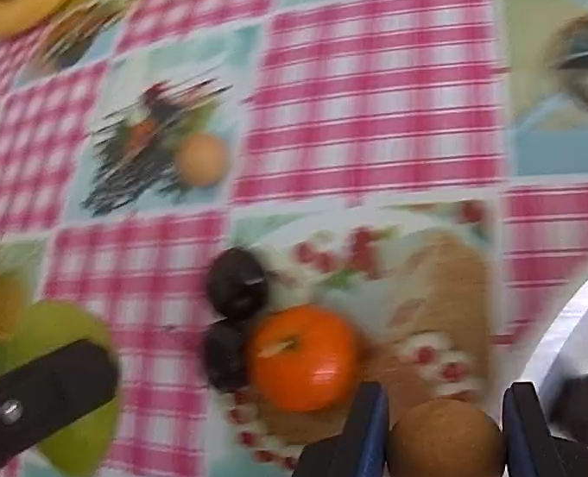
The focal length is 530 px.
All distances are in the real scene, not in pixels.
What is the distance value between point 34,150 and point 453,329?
30.7 centimetres

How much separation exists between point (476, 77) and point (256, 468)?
19.6cm

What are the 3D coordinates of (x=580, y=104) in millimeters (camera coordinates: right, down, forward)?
(122, -61, 202)

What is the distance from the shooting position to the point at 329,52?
26.7 centimetres

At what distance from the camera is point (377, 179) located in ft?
0.737

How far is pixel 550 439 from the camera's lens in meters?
0.087

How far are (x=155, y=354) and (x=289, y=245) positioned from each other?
0.080 m

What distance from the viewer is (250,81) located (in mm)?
280

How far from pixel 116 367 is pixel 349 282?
10.4 cm

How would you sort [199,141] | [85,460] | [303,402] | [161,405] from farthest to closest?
[199,141] → [161,405] → [303,402] → [85,460]

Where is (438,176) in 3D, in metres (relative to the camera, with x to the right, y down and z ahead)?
(0.060, -0.026, 0.215)

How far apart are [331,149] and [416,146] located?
0.039m

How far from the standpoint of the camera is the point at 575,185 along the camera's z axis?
0.189 meters

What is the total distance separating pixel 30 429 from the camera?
111 millimetres

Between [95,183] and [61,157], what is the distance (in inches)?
1.92

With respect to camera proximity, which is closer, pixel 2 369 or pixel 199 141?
pixel 199 141

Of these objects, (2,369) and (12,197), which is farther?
(12,197)

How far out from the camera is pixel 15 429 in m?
0.108

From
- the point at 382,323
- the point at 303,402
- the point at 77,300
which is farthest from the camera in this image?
the point at 77,300

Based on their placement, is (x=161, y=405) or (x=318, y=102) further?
(x=318, y=102)

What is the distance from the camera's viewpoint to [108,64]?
1.126ft

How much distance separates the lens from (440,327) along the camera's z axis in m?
0.190

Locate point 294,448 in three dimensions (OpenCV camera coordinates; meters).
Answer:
(-0.003, 0.080, 0.193)
